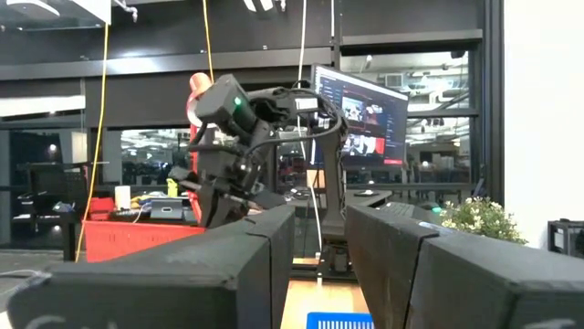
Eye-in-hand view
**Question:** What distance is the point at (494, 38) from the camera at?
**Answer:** 2.40 m

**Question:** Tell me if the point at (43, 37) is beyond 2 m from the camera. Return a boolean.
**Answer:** true

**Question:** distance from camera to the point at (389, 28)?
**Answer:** 2.62 m

